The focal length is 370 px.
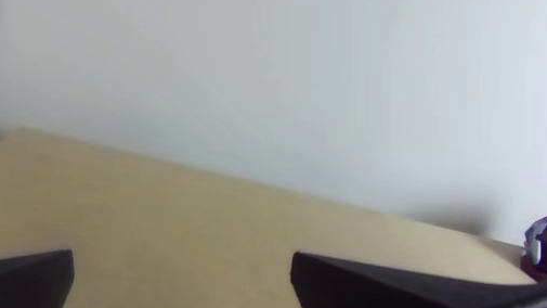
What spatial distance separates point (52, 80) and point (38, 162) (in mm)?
248

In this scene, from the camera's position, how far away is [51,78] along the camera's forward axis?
0.567m

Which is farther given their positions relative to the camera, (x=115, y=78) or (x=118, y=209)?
(x=115, y=78)

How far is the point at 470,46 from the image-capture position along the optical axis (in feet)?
2.299

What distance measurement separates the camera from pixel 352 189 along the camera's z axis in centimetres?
75.5

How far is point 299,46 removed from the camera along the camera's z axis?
25.03 inches

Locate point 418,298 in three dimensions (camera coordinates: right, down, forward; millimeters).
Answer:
(27, 25, 61)

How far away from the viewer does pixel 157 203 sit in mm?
408

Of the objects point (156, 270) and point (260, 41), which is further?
point (260, 41)

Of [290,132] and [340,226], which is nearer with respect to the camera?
[340,226]

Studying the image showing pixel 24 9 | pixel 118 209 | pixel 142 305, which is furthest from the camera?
pixel 24 9

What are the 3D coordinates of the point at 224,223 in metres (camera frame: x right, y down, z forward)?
(-0.054, 0.079, 0.414)

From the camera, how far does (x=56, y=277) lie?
3.09 inches

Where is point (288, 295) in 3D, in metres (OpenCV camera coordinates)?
(0.018, 0.129, 0.329)

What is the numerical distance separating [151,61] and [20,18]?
0.847 ft

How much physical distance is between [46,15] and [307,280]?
2.113ft

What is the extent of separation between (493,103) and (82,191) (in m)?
0.840

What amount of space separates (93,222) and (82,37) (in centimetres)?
38.7

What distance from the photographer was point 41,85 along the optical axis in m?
0.566

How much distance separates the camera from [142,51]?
0.586m

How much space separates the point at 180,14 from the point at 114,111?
8.10 inches

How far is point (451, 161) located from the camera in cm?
78.3

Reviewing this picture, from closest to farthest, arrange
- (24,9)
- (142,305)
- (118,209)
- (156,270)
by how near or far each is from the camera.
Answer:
(142,305) < (156,270) < (118,209) < (24,9)
